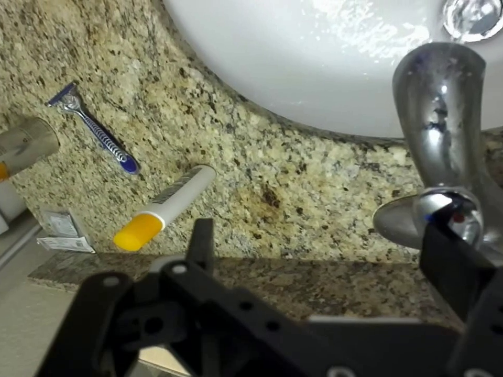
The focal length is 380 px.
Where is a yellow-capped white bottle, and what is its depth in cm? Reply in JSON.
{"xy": [182, 199], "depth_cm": 35.0}
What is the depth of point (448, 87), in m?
0.173
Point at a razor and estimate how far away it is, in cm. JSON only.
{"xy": [97, 130], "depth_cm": 44.8}
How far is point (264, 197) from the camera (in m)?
0.374
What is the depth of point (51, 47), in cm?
42.5
